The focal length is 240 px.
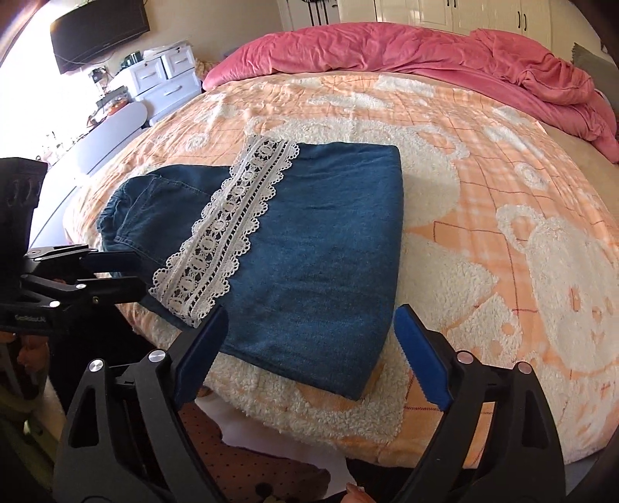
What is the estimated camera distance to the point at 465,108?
0.365 m

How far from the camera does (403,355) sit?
0.437ft

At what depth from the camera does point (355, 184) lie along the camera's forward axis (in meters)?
0.211

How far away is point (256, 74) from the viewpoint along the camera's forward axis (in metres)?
0.744

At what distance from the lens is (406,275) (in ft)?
0.548

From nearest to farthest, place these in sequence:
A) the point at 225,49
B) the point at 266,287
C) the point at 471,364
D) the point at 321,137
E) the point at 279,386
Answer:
the point at 471,364, the point at 279,386, the point at 266,287, the point at 321,137, the point at 225,49

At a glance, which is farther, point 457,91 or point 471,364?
point 457,91

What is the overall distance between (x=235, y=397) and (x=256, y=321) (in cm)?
6.7

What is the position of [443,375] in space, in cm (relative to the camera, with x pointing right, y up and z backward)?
(4.5, -4.3, -6.2)

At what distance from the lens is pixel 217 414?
0.490 meters

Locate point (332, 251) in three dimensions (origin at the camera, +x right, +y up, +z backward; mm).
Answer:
(18, -4, -179)

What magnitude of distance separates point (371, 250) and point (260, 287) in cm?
8.5

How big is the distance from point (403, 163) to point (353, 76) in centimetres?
40.6

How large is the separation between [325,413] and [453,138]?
0.382 m

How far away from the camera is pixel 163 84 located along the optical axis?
1062mm

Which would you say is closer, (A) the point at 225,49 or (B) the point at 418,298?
(B) the point at 418,298

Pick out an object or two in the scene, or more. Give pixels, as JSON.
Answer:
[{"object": "crumpled pink quilt", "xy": [406, 50]}, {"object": "dark screen", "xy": [101, 35]}]

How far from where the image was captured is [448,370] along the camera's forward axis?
0.203 feet
